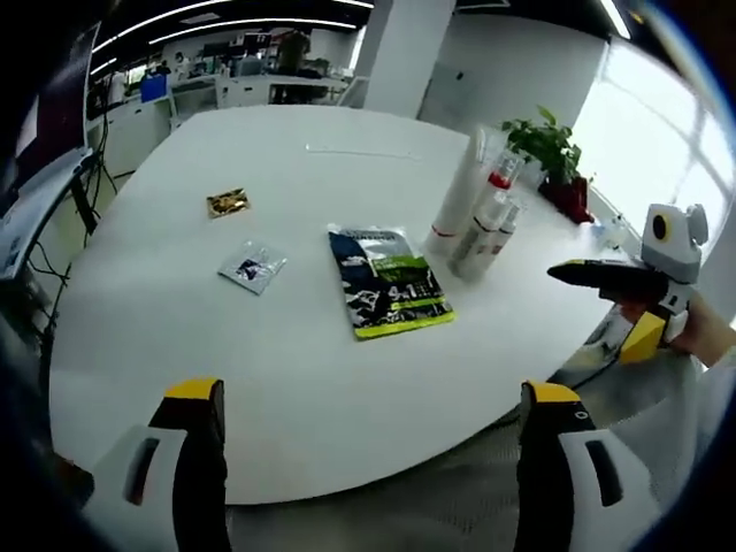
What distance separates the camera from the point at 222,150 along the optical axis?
42.8cm

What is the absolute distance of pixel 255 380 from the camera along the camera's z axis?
0.17 metres

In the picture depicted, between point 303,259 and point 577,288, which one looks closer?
point 303,259

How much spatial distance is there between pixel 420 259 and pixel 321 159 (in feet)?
1.04

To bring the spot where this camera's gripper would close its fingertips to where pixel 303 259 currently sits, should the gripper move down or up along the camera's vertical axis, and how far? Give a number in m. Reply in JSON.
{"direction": "up", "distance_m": 0.069}

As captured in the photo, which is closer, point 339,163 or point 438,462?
point 438,462

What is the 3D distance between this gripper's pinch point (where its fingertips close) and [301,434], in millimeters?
97

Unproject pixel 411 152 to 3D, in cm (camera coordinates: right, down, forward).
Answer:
(10.8, -35.0, 62.4)

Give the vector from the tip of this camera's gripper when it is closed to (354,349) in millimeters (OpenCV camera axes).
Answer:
(-15, 18, 94)

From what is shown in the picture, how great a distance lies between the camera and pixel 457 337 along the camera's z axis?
0.25 metres

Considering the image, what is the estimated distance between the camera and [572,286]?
398mm

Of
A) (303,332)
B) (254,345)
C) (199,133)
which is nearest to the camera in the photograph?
(254,345)

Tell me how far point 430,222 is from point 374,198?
0.338ft

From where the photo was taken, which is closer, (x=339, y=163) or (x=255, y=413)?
(x=255, y=413)

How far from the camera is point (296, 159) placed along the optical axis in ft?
1.45

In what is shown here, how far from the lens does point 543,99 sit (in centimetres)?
154.6

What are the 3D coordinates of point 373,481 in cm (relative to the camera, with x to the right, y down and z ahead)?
(0.0, 16.2, 14.1)

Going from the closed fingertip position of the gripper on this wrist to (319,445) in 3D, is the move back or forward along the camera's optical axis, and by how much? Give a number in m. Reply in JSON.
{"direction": "forward", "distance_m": 0.029}

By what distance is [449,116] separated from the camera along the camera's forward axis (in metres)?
2.73

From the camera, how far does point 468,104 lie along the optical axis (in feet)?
7.87

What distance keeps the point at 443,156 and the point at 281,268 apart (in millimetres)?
644

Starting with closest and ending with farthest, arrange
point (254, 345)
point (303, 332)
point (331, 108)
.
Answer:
point (254, 345) < point (303, 332) < point (331, 108)

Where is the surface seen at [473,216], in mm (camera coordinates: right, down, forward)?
(124, -73, 279)

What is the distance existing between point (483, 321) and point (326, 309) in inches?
7.43

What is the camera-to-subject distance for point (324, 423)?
0.17 m

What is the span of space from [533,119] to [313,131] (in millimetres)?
2533

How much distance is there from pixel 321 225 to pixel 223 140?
44.1 cm
